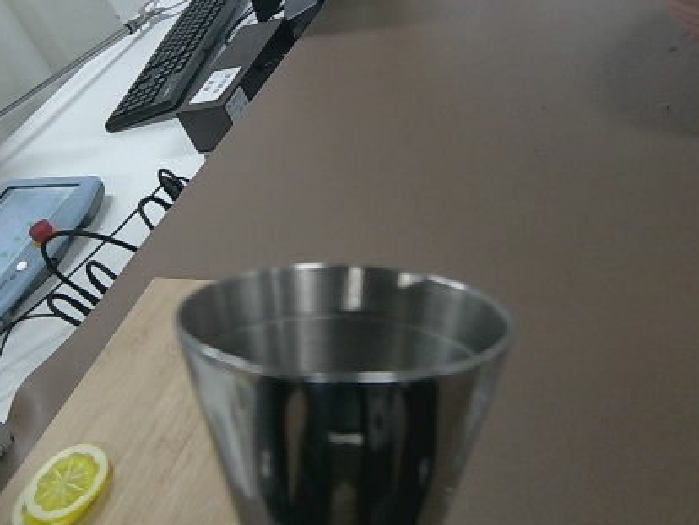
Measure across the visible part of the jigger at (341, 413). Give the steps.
True size ≈ 6.6 cm
Endpoints: (201, 413), (483, 413)
Apparent size = 483 - 201 = 282 px
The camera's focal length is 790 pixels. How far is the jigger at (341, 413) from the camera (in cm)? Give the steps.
Depth = focal length × true size / apparent size = 790 × 6.6 / 282 = 18.5 cm
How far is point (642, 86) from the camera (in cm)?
62.2
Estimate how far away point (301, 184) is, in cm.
71.4
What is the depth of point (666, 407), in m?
0.405
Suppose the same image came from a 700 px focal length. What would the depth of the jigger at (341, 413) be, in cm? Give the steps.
Depth = focal length × true size / apparent size = 700 × 6.6 / 282 = 16.4 cm
